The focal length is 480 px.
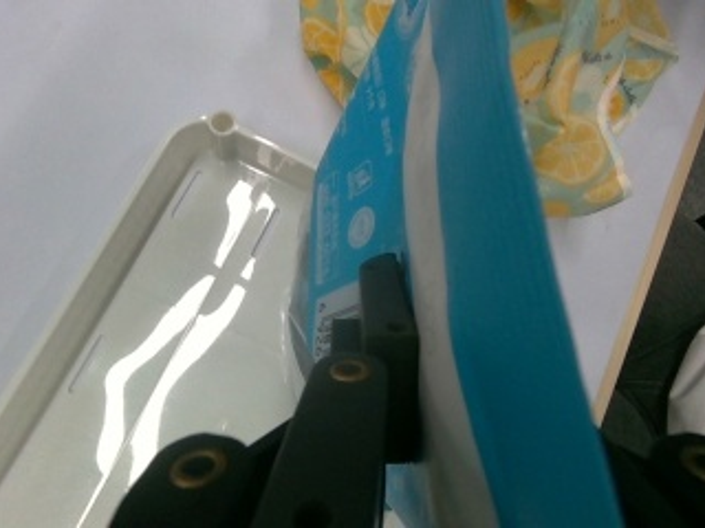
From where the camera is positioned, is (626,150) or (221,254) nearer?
(221,254)

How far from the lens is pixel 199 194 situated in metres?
0.305

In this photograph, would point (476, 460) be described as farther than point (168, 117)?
No

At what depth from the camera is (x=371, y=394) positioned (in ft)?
0.219

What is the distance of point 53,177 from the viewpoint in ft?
0.965

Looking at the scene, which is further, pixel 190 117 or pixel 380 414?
pixel 190 117

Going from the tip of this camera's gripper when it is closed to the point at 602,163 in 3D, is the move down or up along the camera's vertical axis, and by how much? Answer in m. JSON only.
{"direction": "up", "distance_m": 0.067}

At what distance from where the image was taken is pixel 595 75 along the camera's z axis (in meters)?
0.282

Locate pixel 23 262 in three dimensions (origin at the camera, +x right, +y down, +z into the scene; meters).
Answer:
(-0.196, -0.001, 0.283)

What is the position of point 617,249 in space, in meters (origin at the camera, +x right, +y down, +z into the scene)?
(0.201, -0.011, 0.360)

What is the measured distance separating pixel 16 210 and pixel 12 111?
0.213 feet

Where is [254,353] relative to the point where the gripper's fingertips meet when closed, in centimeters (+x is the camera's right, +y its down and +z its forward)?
(-7.0, 4.8, 18.2)

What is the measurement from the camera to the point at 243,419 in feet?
0.944

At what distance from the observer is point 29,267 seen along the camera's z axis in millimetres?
283

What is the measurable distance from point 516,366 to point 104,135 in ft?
1.036

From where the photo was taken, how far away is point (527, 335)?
6.1 centimetres

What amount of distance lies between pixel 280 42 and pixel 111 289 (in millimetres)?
203

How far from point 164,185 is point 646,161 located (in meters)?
0.363

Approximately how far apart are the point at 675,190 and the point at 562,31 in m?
0.200

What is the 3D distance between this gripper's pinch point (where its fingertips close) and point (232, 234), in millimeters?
211

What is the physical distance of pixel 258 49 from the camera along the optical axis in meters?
0.334

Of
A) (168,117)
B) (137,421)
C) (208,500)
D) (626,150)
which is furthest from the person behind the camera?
(626,150)

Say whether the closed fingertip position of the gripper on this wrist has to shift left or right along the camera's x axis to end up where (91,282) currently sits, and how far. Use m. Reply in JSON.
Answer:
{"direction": "left", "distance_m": 0.153}

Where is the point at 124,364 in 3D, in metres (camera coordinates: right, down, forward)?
(-0.134, 0.059, 0.281)

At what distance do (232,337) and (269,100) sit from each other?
0.534ft

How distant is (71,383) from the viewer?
274 millimetres

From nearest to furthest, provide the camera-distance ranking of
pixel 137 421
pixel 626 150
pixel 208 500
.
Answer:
pixel 208 500 → pixel 137 421 → pixel 626 150
